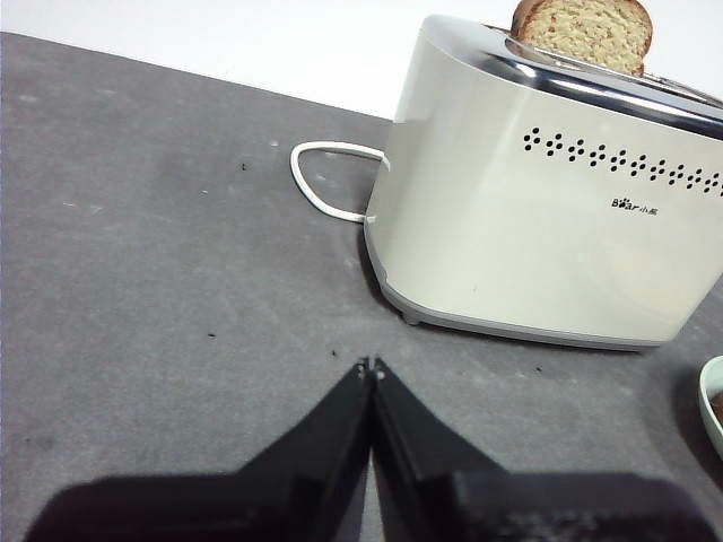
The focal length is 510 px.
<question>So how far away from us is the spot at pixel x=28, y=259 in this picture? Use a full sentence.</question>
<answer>Relative to the camera, the spot at pixel x=28, y=259 sits at a depth of 12.3 in.</answer>
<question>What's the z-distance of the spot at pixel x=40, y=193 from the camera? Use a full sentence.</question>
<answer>The spot at pixel x=40, y=193 sits 14.7 in from the camera.</answer>
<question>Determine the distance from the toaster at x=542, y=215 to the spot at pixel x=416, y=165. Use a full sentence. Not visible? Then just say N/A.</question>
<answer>Taking depth into account, the toaster at x=542, y=215 and the spot at pixel x=416, y=165 are 3.2 in apart.</answer>
